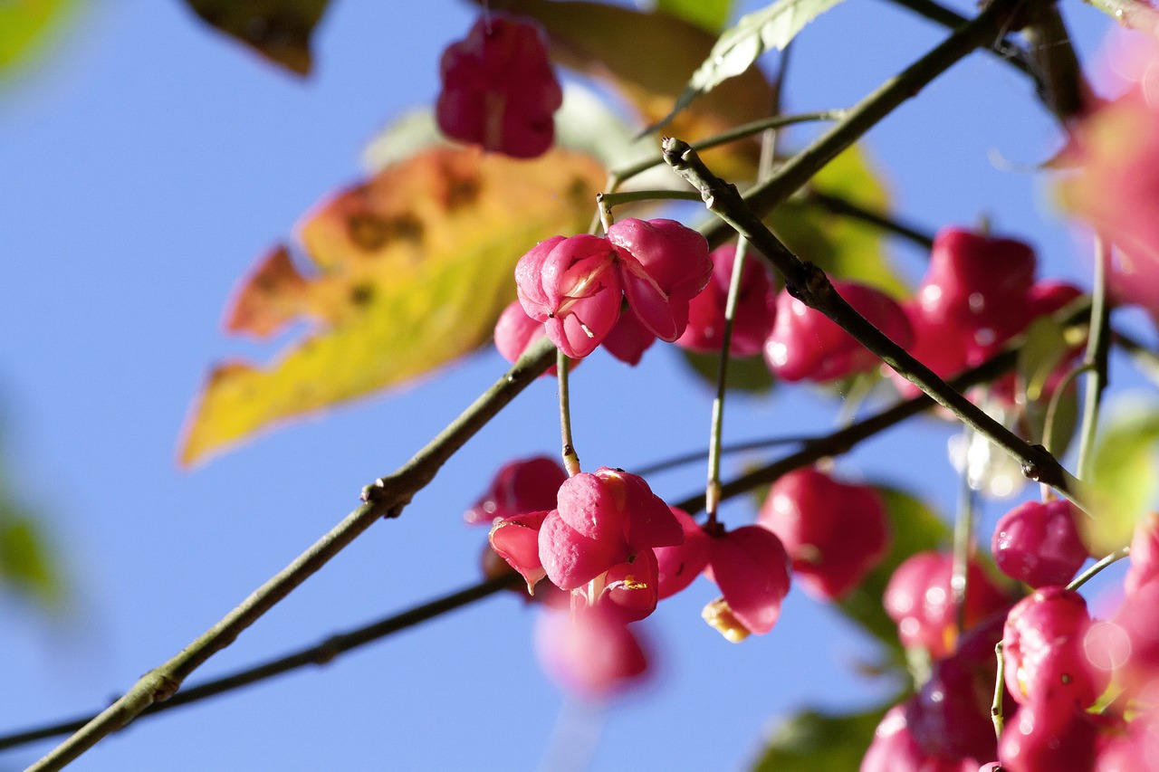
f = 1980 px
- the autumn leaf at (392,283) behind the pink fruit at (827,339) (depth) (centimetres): 3.5
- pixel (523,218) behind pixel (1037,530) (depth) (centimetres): 6.4
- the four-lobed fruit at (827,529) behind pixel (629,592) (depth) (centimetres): 5.9
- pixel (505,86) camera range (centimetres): 17.2
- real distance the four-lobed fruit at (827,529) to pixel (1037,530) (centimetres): 4.9
